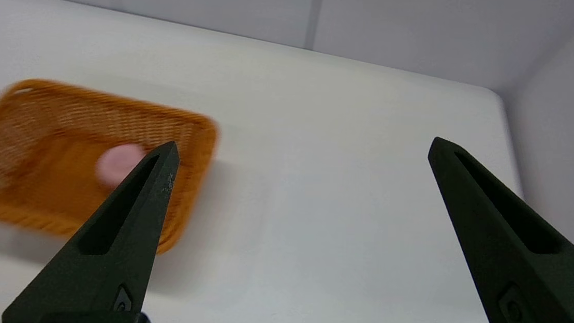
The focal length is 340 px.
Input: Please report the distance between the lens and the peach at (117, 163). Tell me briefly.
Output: 15.8 in or so.
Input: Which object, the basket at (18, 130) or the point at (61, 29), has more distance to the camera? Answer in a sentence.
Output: It's the point at (61, 29).
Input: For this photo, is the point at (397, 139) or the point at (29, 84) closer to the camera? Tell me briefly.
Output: Going with the point at (29, 84).
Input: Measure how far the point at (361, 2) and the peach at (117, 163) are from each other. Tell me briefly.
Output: Close to 17.0 in.
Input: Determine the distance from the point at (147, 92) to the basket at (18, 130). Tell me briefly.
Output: 7.2 in
